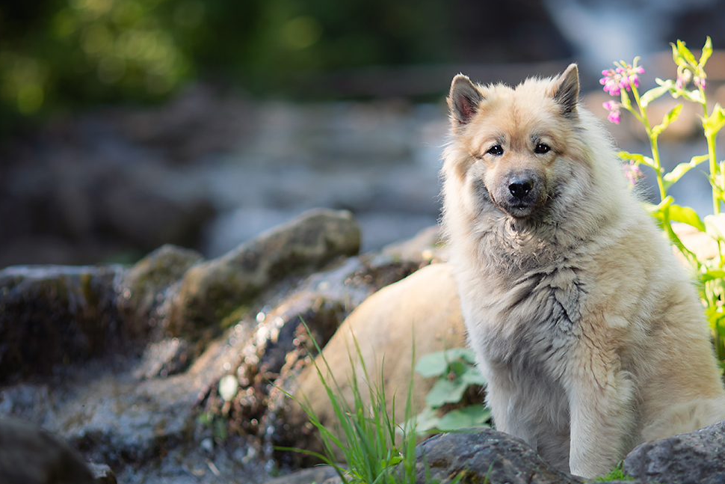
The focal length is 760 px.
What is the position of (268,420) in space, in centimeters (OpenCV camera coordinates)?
(-66, 126, 536)

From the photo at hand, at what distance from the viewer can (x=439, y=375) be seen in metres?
4.63

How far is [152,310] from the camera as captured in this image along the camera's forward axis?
635cm

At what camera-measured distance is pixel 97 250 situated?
13.0m

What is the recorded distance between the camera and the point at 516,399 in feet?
12.2

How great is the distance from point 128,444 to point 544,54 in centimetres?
2342

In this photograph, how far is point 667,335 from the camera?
349 centimetres

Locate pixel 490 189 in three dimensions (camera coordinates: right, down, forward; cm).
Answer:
(63, -26, 371)

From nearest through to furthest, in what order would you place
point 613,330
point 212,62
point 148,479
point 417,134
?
1. point 613,330
2. point 148,479
3. point 417,134
4. point 212,62

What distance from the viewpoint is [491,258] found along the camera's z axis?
3764mm

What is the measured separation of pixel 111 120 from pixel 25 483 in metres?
15.5

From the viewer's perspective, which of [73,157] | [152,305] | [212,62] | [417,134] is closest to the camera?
[152,305]

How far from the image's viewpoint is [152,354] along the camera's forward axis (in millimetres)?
6216

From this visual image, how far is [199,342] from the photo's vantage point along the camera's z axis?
610cm

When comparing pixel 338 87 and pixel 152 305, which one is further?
pixel 338 87

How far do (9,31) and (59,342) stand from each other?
10.7 m

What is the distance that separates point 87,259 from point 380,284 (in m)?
8.25

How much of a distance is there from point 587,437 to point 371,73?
21.2 m

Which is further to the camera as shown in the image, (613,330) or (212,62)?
(212,62)

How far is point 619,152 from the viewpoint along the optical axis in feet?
13.2

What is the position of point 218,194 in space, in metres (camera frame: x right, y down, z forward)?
(-2.52, -0.84, 13.47)

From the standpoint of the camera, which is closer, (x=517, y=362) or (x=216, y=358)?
(x=517, y=362)

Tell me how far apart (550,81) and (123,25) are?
1768cm
